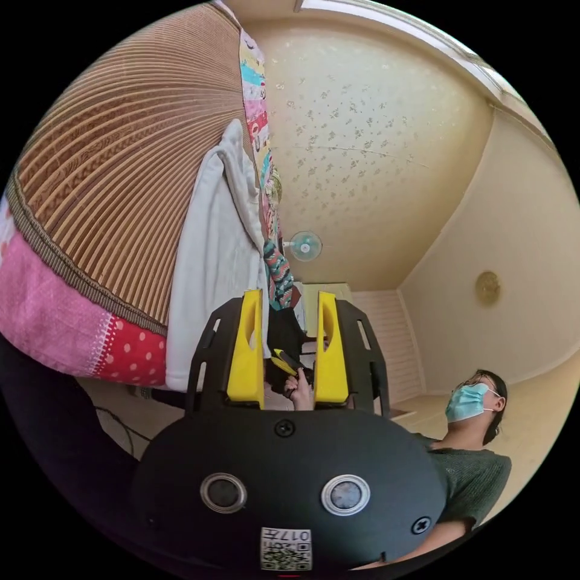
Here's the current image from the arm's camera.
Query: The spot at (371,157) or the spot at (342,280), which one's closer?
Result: The spot at (371,157)
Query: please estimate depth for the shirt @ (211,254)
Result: 0.32 metres
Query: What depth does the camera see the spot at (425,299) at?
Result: 3.04 metres
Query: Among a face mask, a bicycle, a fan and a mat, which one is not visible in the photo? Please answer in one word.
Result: Bicycle
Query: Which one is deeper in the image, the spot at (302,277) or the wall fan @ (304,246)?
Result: The spot at (302,277)
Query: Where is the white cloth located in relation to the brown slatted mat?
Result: The white cloth is lying next to the brown slatted mat, along its right edge.
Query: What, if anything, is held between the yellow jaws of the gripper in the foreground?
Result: Nothing appears to be held
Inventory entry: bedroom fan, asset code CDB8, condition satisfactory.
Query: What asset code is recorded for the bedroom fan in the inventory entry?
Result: CDB8
